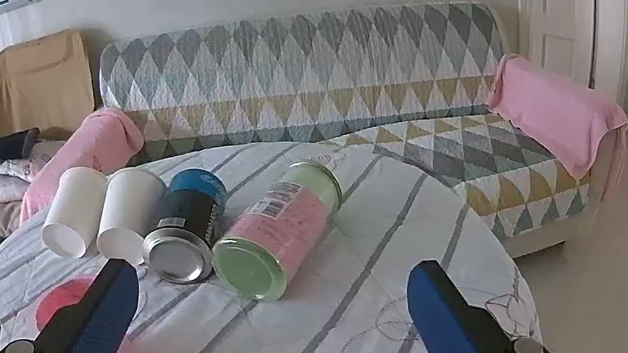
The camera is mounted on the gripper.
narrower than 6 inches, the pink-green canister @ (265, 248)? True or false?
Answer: true
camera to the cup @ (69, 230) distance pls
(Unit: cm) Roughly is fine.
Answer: From where the picture was taken, the cup @ (69, 230) is about 38 centimeters away.
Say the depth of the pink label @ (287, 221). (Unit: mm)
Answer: The range from the camera to the pink label @ (287, 221) is 327 millimeters.
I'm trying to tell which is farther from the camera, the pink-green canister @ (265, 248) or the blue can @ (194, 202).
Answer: As for the pink-green canister @ (265, 248) and the blue can @ (194, 202), the farther away is the blue can.
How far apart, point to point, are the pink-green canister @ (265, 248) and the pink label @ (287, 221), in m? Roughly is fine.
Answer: The straight-line distance between the pink-green canister @ (265, 248) and the pink label @ (287, 221) is 0.04 meters.
